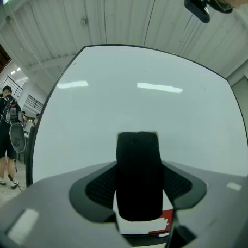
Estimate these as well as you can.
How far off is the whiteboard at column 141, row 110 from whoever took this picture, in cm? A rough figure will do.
Somewhere near 25 cm.
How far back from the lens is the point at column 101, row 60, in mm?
Looks like 335 mm.
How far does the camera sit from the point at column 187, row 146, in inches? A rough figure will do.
Its depth is about 8 in.
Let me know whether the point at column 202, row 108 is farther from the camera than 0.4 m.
No
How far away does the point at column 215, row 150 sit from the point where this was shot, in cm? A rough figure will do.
The point at column 215, row 150 sits about 18 cm away.
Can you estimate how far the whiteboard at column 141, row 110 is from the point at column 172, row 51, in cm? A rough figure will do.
Close to 169 cm.
